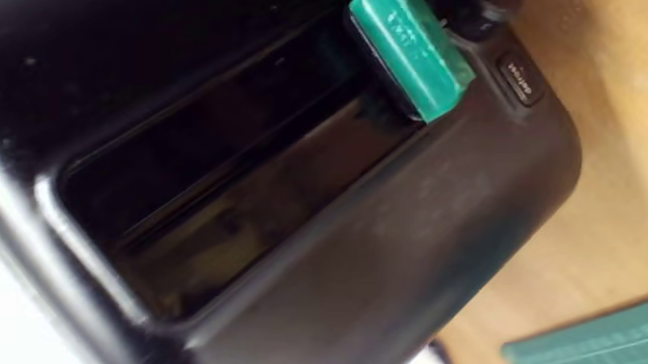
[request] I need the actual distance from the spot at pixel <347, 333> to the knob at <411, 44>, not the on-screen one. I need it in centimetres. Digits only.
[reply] 10.9
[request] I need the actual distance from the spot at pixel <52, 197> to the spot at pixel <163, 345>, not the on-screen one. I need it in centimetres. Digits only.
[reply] 5.6
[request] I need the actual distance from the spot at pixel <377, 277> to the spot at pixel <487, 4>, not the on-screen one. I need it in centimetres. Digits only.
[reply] 12.1
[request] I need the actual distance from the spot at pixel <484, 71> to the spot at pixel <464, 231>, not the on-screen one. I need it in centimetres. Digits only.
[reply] 7.2
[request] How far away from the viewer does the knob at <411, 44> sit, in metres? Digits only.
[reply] 0.227
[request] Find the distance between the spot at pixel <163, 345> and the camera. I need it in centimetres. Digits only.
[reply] 17.9
